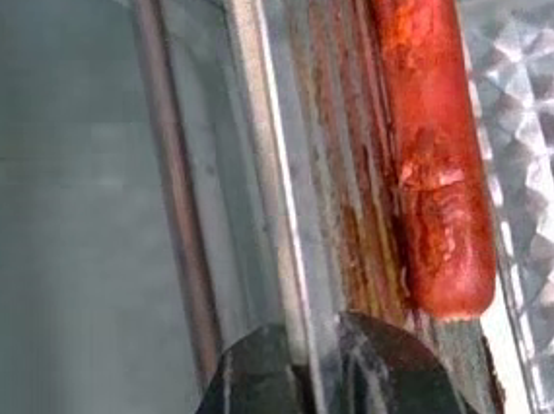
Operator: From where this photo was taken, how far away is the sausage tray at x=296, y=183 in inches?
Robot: 3.4 inches.
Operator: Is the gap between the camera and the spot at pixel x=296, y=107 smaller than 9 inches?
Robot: Yes.
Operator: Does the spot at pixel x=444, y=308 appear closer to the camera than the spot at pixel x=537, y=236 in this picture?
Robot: Yes.
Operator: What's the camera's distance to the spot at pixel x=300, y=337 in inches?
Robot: 3.1 inches.
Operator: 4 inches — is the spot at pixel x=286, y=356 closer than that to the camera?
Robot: Yes.
